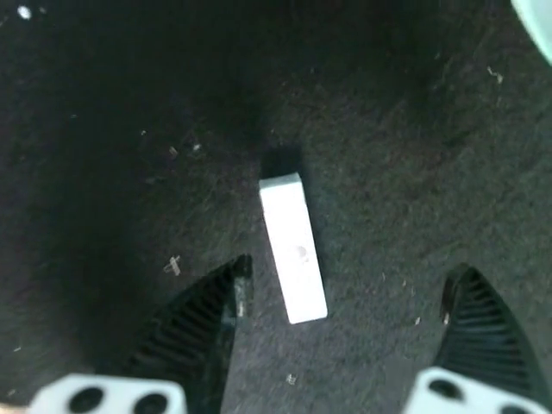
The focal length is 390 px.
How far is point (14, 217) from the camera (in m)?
0.165
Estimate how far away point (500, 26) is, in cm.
15.8
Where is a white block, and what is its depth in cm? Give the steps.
Position in the image: (293, 248)
Edges: (278, 177), (307, 321)
Apparent size = √((307 - 278)² + (321 - 177)²) = 147 px
Physical size ≈ 6.7 cm
Depth = focal length · physical size / apparent size = 390 · 6.7 / 147 = 17.8 cm
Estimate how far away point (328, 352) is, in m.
0.197
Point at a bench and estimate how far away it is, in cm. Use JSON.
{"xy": [104, 129], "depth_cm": 15.8}
